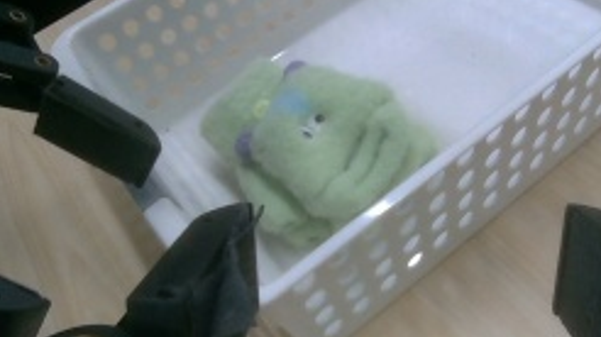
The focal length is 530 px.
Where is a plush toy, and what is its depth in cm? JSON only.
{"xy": [313, 135], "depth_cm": 24.4}
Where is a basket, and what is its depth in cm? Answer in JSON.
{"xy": [519, 13], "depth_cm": 32.9}
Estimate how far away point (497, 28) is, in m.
0.326
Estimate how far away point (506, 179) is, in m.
0.232
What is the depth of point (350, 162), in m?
0.240
